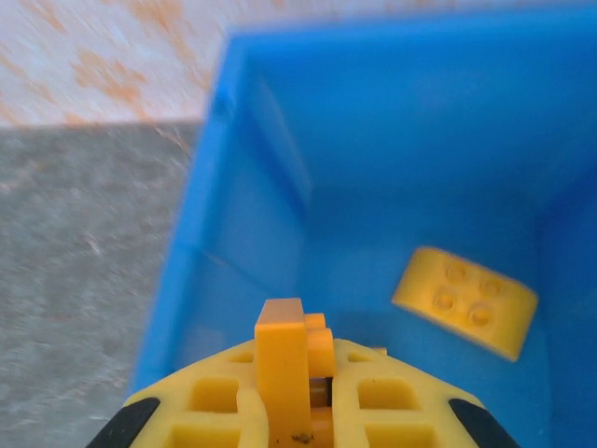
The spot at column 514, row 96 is 0.084 m above the floor.
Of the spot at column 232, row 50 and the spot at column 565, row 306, the spot at column 232, row 50 is higher.
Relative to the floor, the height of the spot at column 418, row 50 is 0.107 m.
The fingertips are 0.109 m off the floor.
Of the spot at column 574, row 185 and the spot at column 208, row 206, the spot at column 574, row 185 is lower.
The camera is 0.207 m above the floor.
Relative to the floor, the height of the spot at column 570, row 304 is 0.031 m.
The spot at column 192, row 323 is 0.099 m above the floor.
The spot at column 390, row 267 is 0.000 m above the floor.
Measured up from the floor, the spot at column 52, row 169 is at 0.000 m.
